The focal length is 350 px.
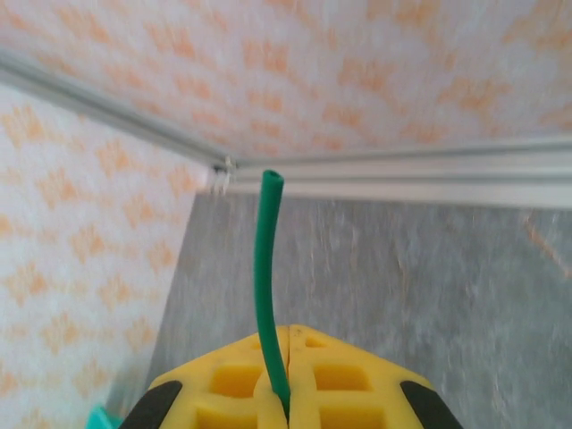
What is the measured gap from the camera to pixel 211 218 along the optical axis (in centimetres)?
61.0

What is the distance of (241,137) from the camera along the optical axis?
568mm

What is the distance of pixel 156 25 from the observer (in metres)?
0.31

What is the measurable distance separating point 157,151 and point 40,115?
176 millimetres

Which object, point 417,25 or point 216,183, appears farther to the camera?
point 216,183

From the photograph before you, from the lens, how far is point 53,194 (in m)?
0.52

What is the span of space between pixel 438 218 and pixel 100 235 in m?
0.51

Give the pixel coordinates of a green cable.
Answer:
(264,268)

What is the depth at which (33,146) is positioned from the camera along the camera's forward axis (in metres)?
0.50

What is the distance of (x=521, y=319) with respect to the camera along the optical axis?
10.42 inches

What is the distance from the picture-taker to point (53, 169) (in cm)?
51.5

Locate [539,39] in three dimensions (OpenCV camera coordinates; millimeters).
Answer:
(160, -110, 222)

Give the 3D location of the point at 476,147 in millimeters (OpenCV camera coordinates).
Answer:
(191, -65, 354)

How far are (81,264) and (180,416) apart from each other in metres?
0.59

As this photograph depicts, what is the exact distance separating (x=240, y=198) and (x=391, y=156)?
25.1cm

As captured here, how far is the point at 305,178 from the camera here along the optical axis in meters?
0.49

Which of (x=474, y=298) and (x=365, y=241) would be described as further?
(x=365, y=241)

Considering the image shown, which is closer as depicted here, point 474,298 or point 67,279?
point 474,298
